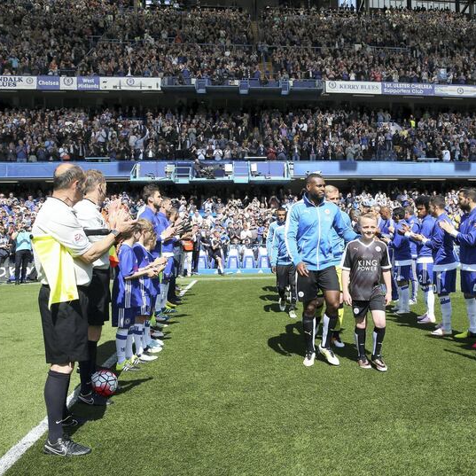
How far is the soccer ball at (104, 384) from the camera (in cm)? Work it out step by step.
Opposite edges: (105, 368), (105, 396)
Actual size ≈ 29.8 cm
Size in pixels = 396 - 368 = 28 px
Focal length ≈ 510 px
Depth = focal length × actual size / size in pixels = 510 × 29.8 / 28 = 542.8 cm
